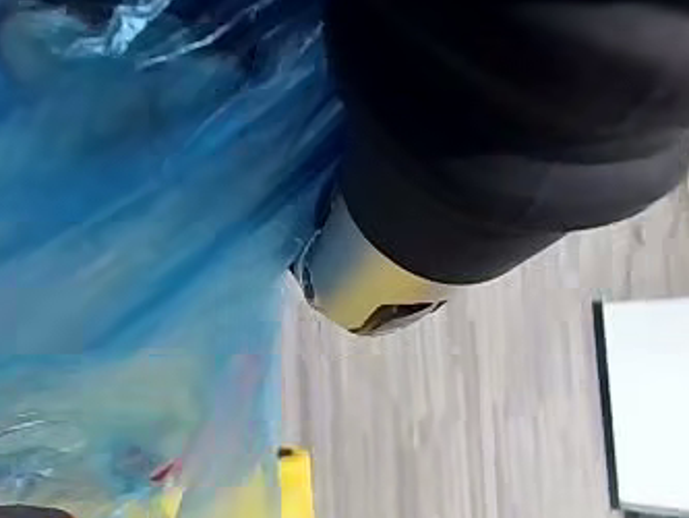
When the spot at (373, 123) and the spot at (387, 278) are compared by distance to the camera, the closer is the spot at (373, 123).
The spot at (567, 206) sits 2.4 inches from the camera.
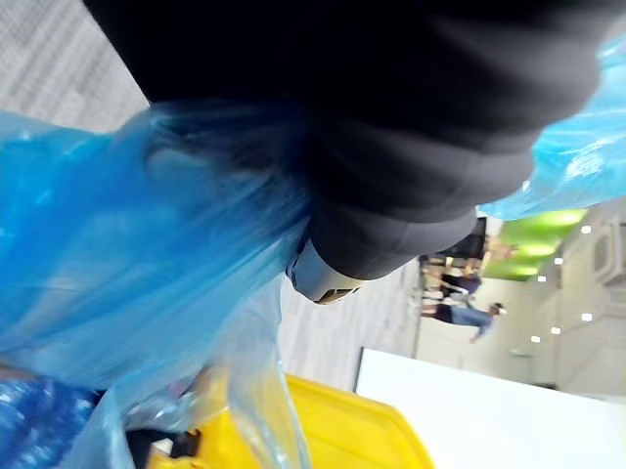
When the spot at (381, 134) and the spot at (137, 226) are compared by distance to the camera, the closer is the spot at (381, 134).
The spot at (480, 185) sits 2.6 inches from the camera.
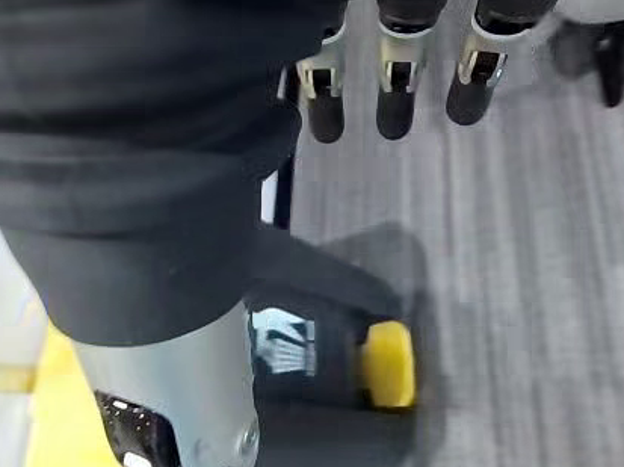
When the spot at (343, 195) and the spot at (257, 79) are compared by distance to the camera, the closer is the spot at (257, 79).
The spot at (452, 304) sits 27.6 inches from the camera.
